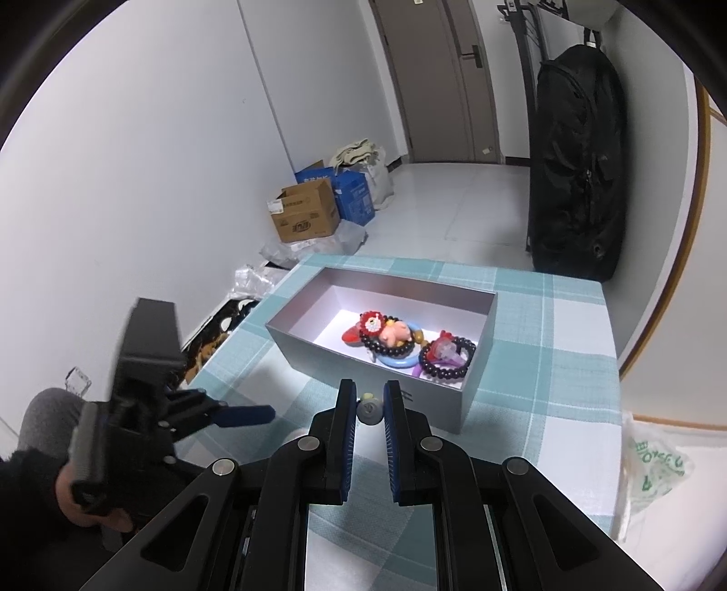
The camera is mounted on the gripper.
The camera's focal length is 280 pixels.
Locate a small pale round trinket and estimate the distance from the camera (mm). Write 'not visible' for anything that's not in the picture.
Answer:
[369, 409], 120 millimetres
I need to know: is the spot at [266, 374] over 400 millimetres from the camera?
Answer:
Nope
